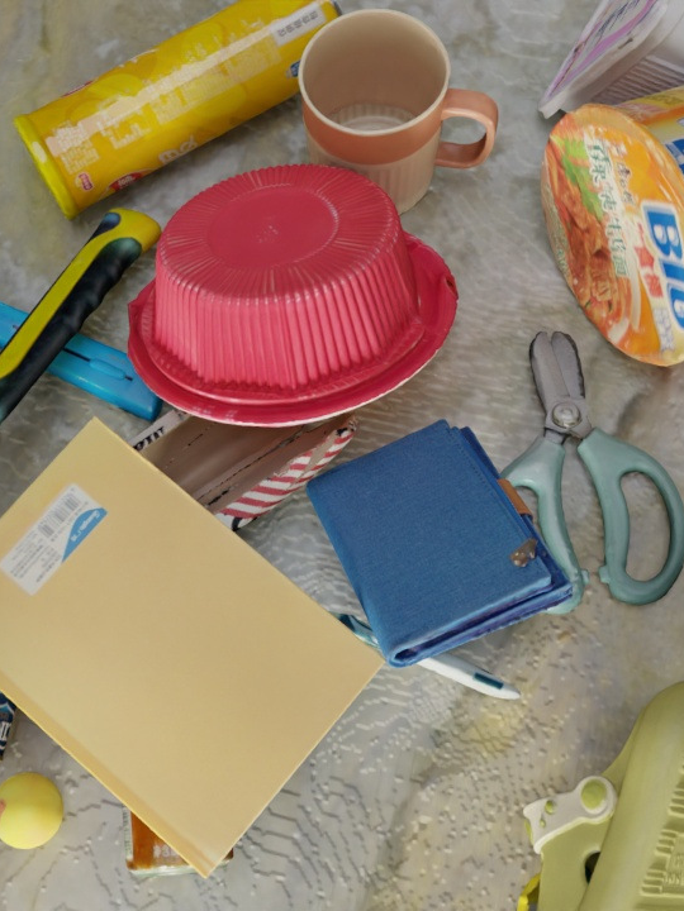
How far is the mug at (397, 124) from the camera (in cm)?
69.5
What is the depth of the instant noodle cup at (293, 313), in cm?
65.6
